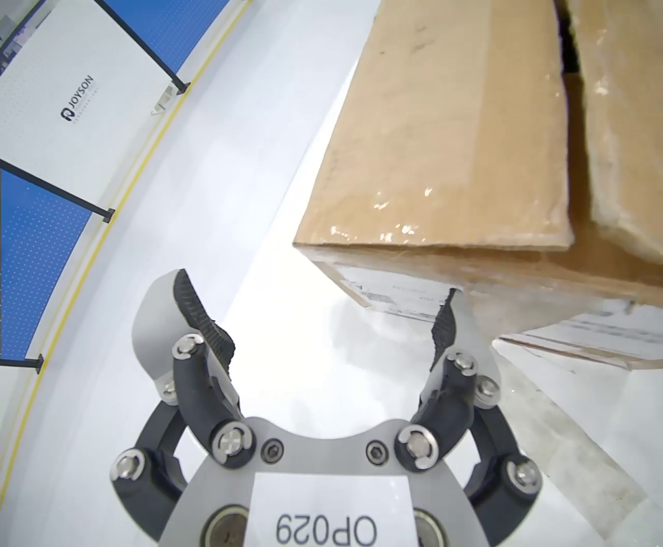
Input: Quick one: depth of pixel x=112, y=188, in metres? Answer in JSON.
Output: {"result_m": 2.121}
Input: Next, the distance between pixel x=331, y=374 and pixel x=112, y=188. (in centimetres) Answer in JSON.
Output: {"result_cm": 279.3}
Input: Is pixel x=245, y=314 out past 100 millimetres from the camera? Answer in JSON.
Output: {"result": true}
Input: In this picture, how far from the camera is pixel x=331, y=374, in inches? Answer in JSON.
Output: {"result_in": 10.6}
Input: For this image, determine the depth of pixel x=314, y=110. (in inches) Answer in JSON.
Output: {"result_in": 56.7}
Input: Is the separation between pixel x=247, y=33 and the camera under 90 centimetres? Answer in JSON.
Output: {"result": false}
